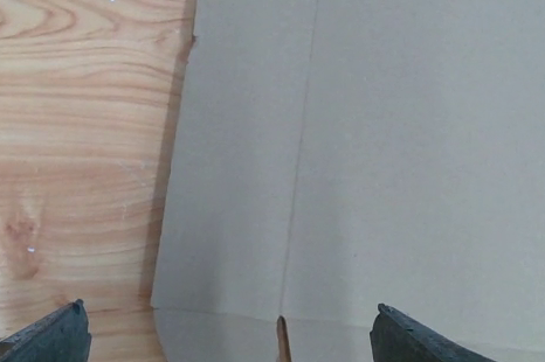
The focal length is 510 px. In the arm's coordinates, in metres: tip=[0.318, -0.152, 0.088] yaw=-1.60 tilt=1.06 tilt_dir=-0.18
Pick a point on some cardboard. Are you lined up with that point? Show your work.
Cardboard: pixel (447, 144)
Where the gripper would land if lowered straight down: (180, 321)
Offset right in the picture: about 0.142 m
Offset up in the picture: about 0.099 m
Picture right, in the arm's axes = (cos(yaw), sin(yaw)) = (cos(-1.60), sin(-1.60)) = (-0.029, -1.000)
Picture up, in the arm's axes = (-sin(yaw), cos(yaw)) = (1.000, -0.029)
Move = offset right * picture right + offset up * picture up = 0.142 * (-0.029, -1.000) + 0.099 * (1.000, -0.029) = (0.095, -0.145) m
Target = tip + move = (0.318, -0.152) + (0.095, -0.145) = (0.413, -0.297) m
Distance to move = sqrt(0.095^2 + (-0.145)^2) = 0.173 m
Lined up (within 0.02 m)? 0.173 >= 0.02, so no
